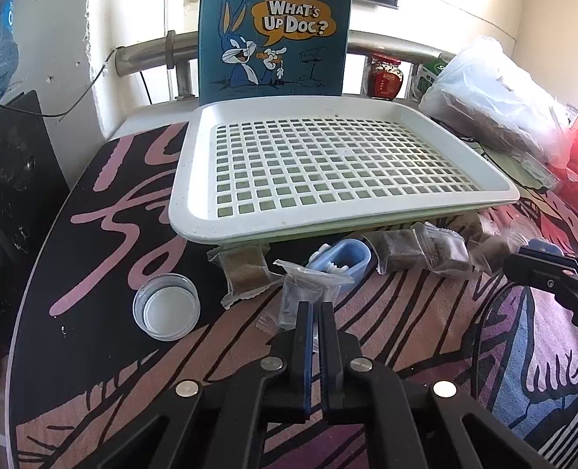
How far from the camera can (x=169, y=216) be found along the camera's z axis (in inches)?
6.08

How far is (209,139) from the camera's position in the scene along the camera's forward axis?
0.938ft

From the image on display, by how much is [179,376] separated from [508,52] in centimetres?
283.3

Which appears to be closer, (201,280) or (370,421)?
(370,421)

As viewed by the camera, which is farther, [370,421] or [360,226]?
[360,226]

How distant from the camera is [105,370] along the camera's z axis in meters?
0.11

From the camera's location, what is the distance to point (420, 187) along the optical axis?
230mm

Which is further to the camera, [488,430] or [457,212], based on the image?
[457,212]

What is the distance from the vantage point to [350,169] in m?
0.25

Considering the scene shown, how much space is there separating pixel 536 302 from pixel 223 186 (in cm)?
27.8

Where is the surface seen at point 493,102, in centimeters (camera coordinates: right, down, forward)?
(38.3, -25.8, 36.6)

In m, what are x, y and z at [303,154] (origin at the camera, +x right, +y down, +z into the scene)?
(0.014, -0.081, 0.265)

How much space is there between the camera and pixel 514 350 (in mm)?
121

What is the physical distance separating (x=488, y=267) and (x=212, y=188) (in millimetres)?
224

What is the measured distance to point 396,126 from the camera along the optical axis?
35.3cm

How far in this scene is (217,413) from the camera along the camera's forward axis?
0.202ft

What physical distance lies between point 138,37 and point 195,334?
699 millimetres
